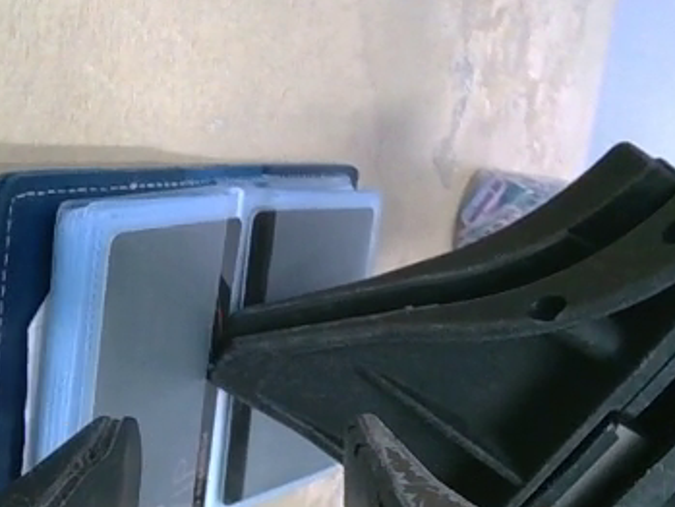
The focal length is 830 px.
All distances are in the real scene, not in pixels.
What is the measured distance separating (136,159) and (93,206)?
27 mm

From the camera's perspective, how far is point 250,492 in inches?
9.25

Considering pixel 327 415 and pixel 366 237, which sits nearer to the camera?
pixel 327 415

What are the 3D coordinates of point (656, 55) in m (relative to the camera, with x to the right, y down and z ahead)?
(0.250, -0.155, 0.679)

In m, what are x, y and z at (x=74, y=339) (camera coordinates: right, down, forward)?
(-0.050, 0.016, 0.155)

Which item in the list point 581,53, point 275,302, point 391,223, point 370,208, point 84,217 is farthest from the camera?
point 581,53

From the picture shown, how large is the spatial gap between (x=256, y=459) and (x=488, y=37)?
24.1 centimetres

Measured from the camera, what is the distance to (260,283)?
216 mm

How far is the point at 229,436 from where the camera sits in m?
0.218

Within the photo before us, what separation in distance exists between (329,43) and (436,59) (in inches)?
3.74

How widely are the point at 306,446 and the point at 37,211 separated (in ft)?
0.439

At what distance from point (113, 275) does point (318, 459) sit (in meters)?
0.126

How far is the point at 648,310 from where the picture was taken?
0.192m

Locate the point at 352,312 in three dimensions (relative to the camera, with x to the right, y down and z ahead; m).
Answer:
(0.004, 0.015, 0.214)

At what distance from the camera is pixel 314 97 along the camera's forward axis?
25.1cm

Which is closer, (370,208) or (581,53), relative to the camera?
(370,208)

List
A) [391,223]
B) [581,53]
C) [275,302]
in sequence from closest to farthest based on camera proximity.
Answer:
[275,302]
[391,223]
[581,53]

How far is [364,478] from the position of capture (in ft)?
0.376

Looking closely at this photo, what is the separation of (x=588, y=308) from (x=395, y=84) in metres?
0.142

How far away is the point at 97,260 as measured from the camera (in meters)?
0.158

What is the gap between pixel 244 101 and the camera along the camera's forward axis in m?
0.217

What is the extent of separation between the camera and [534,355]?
0.653ft

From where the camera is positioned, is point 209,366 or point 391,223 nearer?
point 209,366
